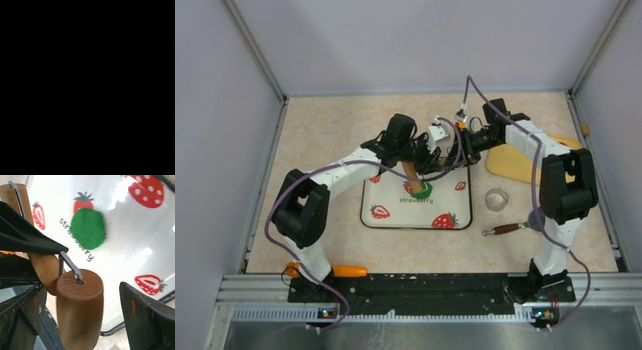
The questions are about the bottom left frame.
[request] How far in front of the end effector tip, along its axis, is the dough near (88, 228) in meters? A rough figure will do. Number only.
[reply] 0.15
